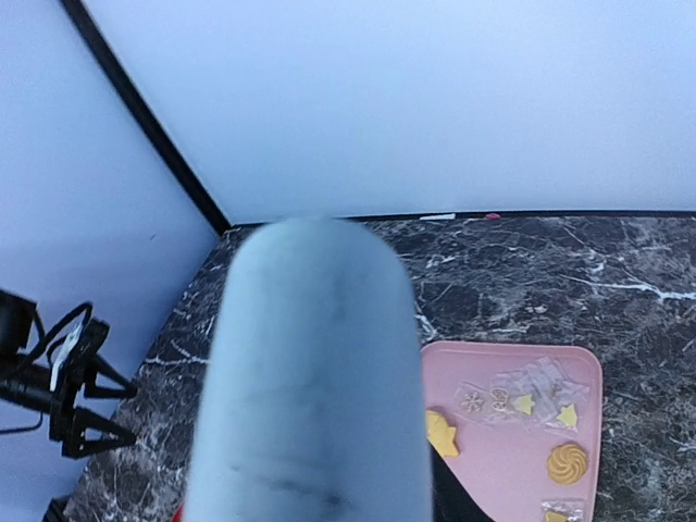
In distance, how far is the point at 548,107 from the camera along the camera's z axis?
16.11 inches

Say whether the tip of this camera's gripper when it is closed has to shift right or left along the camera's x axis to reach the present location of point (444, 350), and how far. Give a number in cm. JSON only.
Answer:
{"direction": "right", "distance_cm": 12.7}

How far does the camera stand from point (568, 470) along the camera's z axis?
10.55 inches

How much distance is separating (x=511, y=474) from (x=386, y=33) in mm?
532

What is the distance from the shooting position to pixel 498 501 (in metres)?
0.28

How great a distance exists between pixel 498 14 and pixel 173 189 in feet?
2.31

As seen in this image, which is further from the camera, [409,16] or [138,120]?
[138,120]

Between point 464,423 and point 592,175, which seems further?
point 592,175

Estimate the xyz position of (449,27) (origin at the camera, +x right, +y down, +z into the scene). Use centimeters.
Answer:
(13.8, -29.0, 38.6)

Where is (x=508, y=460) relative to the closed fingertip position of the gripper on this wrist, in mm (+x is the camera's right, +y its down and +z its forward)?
(170, 147, 217)

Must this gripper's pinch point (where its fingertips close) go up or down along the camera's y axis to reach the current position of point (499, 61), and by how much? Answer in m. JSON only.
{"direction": "up", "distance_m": 0.305}

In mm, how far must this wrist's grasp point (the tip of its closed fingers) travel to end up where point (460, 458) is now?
309

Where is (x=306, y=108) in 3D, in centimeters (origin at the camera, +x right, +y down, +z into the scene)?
(-5.0, -24.4, 55.7)

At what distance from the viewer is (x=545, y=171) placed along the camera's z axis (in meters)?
0.48

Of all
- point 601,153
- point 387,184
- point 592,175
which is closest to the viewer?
point 601,153

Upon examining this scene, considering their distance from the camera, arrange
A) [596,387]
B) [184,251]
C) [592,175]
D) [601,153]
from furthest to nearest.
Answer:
[184,251] → [592,175] → [601,153] → [596,387]

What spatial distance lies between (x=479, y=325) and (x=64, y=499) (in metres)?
0.78

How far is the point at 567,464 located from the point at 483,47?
1.563 ft

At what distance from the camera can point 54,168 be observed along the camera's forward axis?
522mm

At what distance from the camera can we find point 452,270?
0.51 meters

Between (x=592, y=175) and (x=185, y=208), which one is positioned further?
(x=185, y=208)

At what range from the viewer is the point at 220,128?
651 mm

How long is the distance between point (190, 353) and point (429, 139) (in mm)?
521

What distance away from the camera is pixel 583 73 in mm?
354

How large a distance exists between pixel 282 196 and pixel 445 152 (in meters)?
0.34

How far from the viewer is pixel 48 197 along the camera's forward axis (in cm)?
51.5

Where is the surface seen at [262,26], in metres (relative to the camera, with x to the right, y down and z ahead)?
(-0.110, -0.344, 0.464)
